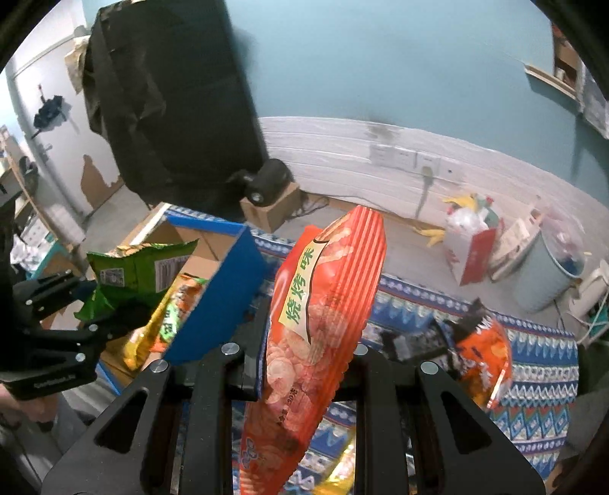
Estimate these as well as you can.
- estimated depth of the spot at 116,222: 149 cm.
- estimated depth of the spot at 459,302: 29 cm.
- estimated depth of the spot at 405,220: 90 cm.
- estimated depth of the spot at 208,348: 29 cm.
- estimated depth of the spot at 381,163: 79 cm.
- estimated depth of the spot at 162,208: 65 cm.
